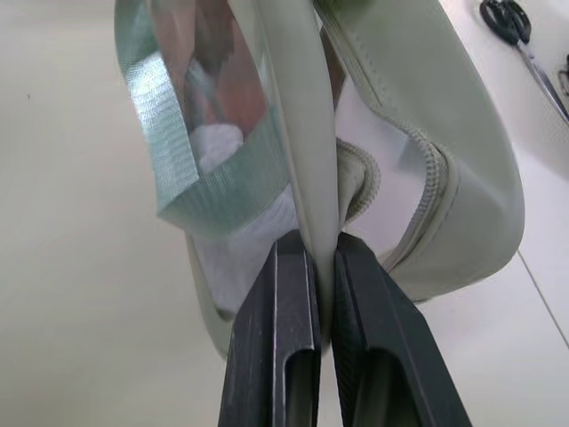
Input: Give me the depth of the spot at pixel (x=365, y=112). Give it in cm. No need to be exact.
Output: Maybe 11cm.
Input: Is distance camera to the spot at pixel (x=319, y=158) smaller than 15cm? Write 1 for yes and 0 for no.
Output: 1
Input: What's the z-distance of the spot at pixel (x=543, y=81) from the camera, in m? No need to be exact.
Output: It's 0.37m away.
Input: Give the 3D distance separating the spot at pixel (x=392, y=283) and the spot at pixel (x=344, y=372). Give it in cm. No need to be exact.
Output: About 2cm apart.
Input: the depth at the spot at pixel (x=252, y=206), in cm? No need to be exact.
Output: Estimated at 12cm.
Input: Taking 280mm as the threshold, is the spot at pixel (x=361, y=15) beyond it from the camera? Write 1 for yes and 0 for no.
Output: 0
